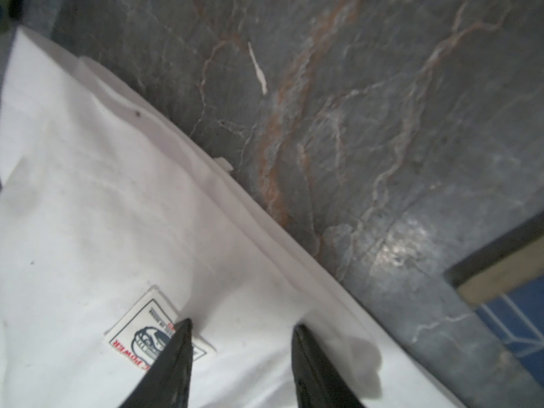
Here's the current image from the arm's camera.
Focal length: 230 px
Estimate the true distance between the point at [390, 203] and the point at [480, 61]. Use a full sentence.
Answer: As the crow flies, the point at [390, 203] to the point at [480, 61] is 4.1cm.
Estimate depth: the point at [392, 114]. Use a full sentence.
Answer: The point at [392, 114] appears at a camera distance of 7.4cm.
Depth reading at the point at [480, 61]? Use a full sentence.
Answer: The camera sees the point at [480, 61] at a depth of 6.8cm.
Say which is nearer to the lens: the point at [284, 360] or the point at [400, 99]. Use a full sentence.
Answer: Between the point at [284, 360] and the point at [400, 99], the one that comes first in depth is the point at [400, 99].
Quick one: depth of the point at [148, 81]? Use a full sentence.
Answer: From the look of it, the point at [148, 81] is 8.0cm from the camera.
